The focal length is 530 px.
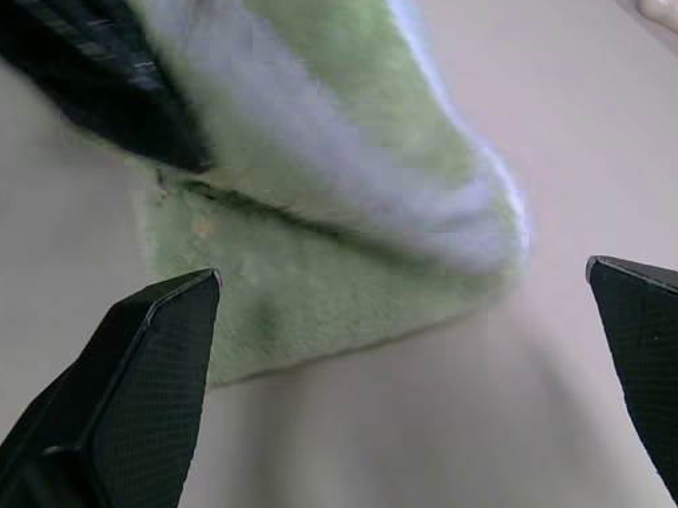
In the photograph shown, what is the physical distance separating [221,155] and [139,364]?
2.21 inches

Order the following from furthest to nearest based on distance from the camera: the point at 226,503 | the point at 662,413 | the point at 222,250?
the point at 222,250 → the point at 226,503 → the point at 662,413

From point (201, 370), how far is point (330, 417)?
5.8 centimetres

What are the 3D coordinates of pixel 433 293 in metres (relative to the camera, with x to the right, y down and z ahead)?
(0.030, 0.012, 0.166)

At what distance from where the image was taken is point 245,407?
5.32 inches

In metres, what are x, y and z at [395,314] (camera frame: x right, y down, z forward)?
(0.017, 0.018, 0.159)

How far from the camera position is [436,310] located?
0.164m

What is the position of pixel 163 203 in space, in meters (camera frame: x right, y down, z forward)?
(-0.054, -0.016, 0.165)

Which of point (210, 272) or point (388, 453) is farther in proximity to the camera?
point (388, 453)

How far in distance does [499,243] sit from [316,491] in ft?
0.317

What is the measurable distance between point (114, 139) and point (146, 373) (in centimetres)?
5.5

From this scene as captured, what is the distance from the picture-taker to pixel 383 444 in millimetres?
138

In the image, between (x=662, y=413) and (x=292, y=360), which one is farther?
(x=292, y=360)

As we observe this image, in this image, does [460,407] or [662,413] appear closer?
[662,413]

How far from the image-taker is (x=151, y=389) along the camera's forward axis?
0.233 ft

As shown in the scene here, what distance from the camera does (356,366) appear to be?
0.149 meters

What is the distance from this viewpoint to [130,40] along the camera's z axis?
0.304 ft

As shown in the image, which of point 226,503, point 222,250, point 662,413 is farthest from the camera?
point 222,250

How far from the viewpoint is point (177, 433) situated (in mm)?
78

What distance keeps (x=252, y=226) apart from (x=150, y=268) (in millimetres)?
32

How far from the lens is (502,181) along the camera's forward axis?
18.3 centimetres

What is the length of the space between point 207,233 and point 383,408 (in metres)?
0.073

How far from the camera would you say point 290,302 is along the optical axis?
154 millimetres
